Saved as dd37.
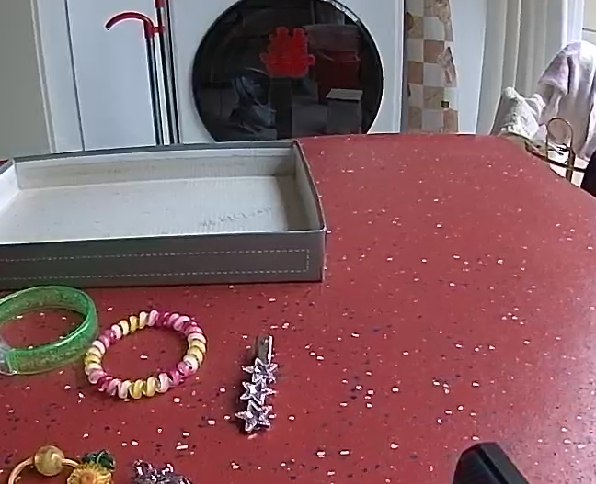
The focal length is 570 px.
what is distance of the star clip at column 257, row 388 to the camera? In this image, the depth of the star clip at column 257, row 388 is roughly 261 millimetres.
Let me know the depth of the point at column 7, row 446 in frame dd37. In camera coordinates, the point at column 7, row 446 in frame dd37 has a depth of 224 millimetres.
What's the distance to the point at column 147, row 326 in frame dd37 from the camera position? The camera depth at the point at column 147, row 326 in frame dd37 is 317 millimetres.
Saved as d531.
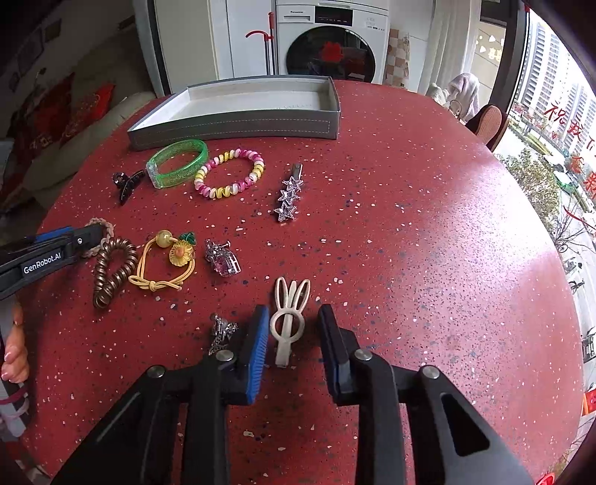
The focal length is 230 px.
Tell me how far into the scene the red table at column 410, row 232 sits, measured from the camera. The distance between the lens and the red table at column 410, row 232 is 162 millimetres.
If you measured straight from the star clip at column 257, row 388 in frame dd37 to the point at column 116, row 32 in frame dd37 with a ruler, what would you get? The 3D distance between the star clip at column 257, row 388 in frame dd37 and the point at column 116, row 32 in frame dd37 comes to 1293 millimetres.
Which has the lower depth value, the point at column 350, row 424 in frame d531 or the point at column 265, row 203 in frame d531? In the comparison between the point at column 350, row 424 in frame d531 and the point at column 265, row 203 in frame d531, the closer to the camera is the point at column 350, row 424 in frame d531.
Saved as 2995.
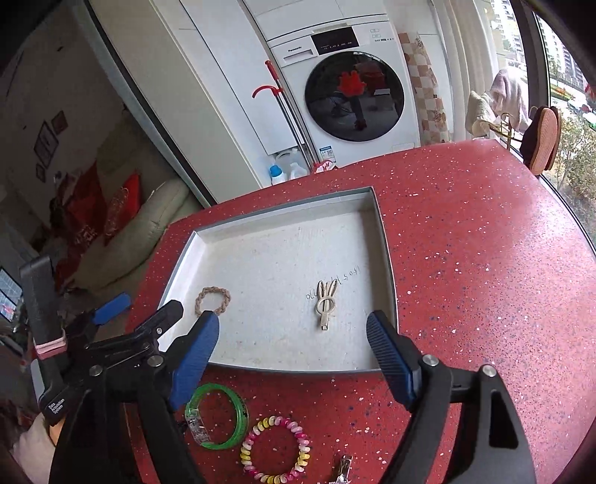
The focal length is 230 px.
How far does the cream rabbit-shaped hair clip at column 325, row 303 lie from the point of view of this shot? The camera depth at the cream rabbit-shaped hair clip at column 325, row 303 is 217 millimetres.
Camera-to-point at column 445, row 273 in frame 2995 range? In camera coordinates, the point at column 445, row 273 in frame 2995 has a depth of 190 millimetres.
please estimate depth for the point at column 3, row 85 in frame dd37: The range from the camera to the point at column 3, row 85 in frame dd37 is 1044 millimetres.
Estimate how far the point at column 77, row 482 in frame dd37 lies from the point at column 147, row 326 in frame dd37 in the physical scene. The vector from the point at column 147, row 326 in frame dd37 to the point at column 77, row 482 in frame dd37 has a length of 126 millimetres.
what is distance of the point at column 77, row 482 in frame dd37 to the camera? The picture puts the point at column 77, row 482 in frame dd37 at a depth of 200 millimetres.
